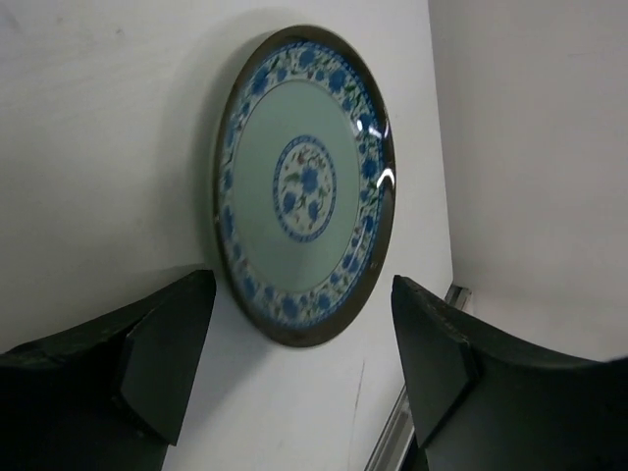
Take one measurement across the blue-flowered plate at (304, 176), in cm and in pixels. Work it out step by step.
Physical span ~ 15.0 cm
Edge pixels: (303, 26), (303, 345)
Span in pixels = 345 - 26 = 319 px
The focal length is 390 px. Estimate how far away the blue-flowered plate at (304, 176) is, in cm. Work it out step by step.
Distance from the camera = focal length * physical span / span in pixels = 390 * 15.0 / 319 = 18.3 cm
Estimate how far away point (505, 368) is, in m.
0.061
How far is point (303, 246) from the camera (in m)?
0.200
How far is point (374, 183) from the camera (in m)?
0.247
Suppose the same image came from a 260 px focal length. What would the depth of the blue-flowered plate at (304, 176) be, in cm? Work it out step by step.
Distance from the camera = focal length * physical span / span in pixels = 260 * 15.0 / 319 = 12.2 cm
